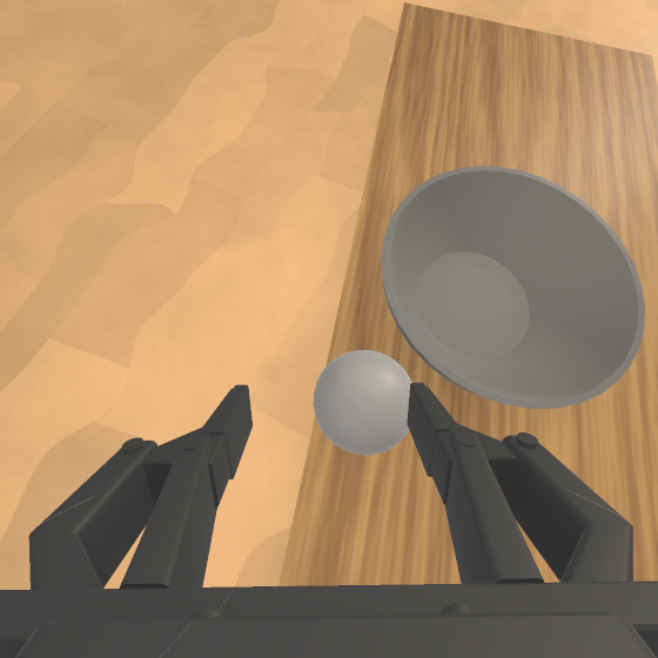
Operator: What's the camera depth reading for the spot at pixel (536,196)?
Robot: 16.5 cm
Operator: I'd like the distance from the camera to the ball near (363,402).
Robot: 11.4 cm
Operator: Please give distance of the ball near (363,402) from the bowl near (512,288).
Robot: 12.6 cm
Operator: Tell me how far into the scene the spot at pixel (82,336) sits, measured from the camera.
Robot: 16.2 cm
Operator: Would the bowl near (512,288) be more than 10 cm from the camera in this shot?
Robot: yes
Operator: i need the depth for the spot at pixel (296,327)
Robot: 17.1 cm
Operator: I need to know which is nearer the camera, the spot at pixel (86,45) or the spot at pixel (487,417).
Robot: the spot at pixel (487,417)
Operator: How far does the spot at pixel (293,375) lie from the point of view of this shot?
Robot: 16.3 cm
